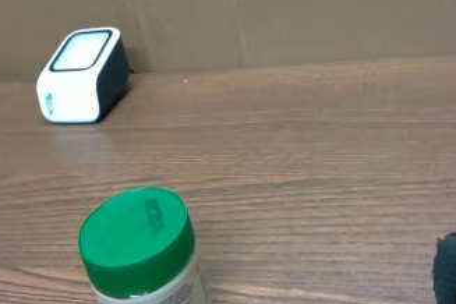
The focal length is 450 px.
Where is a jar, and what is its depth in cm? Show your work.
Position in the image: (141, 258)
Edges: (90, 283), (199, 256)
Size in pixels = √((199 - 90)² + (283 - 256)²) = 112 px
Actual size ≈ 6.2 cm
Depth = focal length · actual size / size in pixels = 450 · 6.2 / 112 = 24.9 cm
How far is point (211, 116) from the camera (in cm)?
54.2
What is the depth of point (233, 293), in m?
0.31
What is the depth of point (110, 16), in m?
0.68
